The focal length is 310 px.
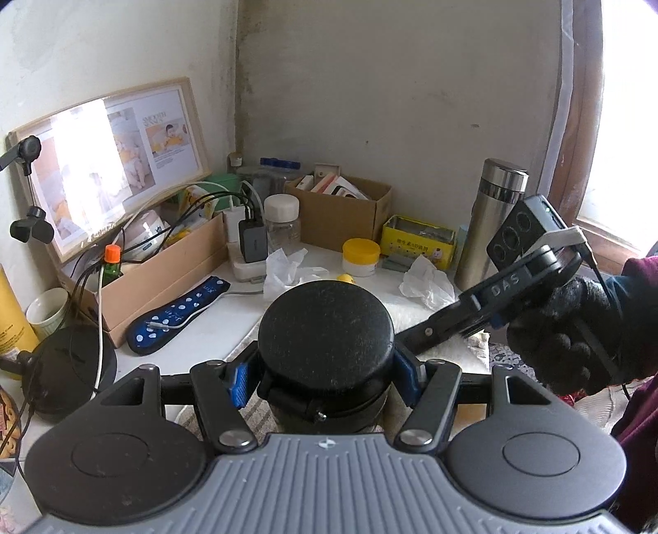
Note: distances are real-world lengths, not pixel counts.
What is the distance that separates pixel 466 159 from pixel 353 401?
0.581 meters

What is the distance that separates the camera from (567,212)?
1.577 feet

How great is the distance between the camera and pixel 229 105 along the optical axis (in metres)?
0.663

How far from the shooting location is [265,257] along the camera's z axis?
511 mm

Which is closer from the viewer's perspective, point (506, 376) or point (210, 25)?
point (506, 376)

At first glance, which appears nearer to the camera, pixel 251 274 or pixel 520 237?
pixel 520 237

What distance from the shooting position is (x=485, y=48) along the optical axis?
0.404 meters

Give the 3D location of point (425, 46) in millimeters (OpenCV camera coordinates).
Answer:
(195, -438, 452)

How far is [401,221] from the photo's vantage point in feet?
2.121

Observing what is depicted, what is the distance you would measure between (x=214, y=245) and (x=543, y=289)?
488 millimetres

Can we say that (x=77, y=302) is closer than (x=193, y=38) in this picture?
Yes

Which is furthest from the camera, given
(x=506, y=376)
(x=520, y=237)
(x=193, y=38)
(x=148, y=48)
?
(x=193, y=38)

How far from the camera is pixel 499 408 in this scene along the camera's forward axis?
0.210 ft

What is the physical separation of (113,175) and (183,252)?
194 millimetres

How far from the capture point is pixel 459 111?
0.495 meters

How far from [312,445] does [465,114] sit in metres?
0.619

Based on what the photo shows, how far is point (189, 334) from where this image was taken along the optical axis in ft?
1.306

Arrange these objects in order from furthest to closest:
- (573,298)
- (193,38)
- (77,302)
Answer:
1. (193,38)
2. (77,302)
3. (573,298)

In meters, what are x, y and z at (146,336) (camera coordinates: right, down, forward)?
(-0.245, 0.087, 0.368)

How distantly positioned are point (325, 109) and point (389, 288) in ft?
1.337

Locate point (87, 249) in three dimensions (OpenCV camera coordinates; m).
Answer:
(-0.376, -0.038, 0.382)

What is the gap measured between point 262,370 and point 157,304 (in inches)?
15.09

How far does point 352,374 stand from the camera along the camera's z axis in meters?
0.098
